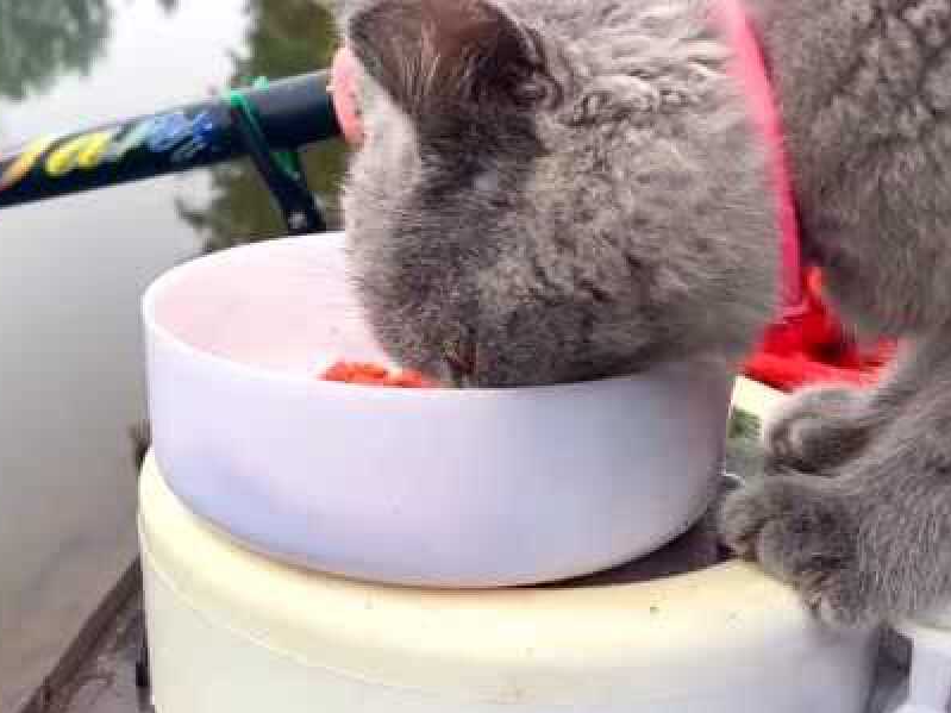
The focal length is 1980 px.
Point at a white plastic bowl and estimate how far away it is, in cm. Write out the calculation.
Position in the image: (408, 439)
Edge pixels: (148, 375), (700, 513)
Span in pixels = √((700 - 148)² + (513 - 375)²) = 569 px
Real span ≈ 12.0 cm
Distance from the camera = focal length × real span / span in pixels = 1980 × 12.0 / 569 = 41.8 cm
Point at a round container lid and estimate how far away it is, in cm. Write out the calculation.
Position in the image: (493, 624)
Edge pixels: (145, 563), (859, 643)
Span in pixels = √((859 - 145)² + (643 - 563)²) = 718 px
Real span ≈ 15.0 cm
Distance from the camera = focal length × real span / span in pixels = 1980 × 15.0 / 718 = 41.4 cm
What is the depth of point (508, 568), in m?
0.416
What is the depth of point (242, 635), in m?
0.432
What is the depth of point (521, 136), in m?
0.424
